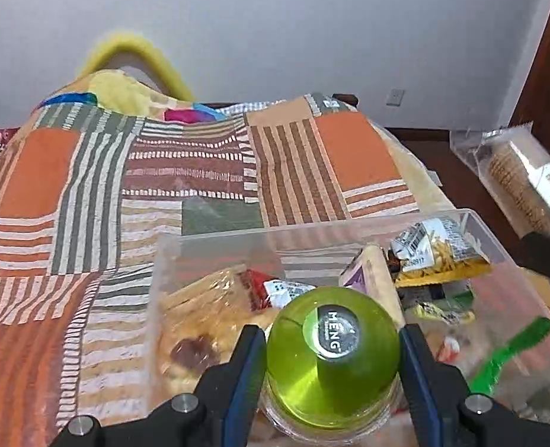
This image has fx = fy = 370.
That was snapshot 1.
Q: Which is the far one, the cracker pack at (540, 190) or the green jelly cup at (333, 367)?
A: the cracker pack
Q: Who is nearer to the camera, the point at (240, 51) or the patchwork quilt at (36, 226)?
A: the patchwork quilt at (36, 226)
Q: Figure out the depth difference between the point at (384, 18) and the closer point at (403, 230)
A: 114.9 centimetres
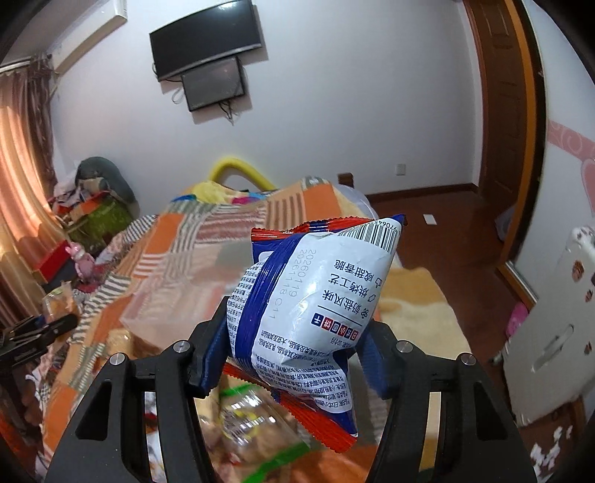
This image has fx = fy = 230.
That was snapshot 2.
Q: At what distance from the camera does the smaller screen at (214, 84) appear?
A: 112.6 centimetres
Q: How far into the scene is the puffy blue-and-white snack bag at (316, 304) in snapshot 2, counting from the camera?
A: 7.8 centimetres
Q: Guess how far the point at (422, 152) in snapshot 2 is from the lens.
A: 151.0 centimetres
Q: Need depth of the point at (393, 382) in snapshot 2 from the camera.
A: 6.0 centimetres
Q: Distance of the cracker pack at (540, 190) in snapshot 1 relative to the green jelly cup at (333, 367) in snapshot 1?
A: 11.8 centimetres
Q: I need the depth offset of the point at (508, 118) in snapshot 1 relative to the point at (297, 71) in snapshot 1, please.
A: 37.0 centimetres
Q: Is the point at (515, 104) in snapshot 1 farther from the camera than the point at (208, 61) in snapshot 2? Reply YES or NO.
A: YES
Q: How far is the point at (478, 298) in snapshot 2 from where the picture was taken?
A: 84.0 centimetres
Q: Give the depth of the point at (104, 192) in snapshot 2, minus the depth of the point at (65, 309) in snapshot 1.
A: 98.6 centimetres
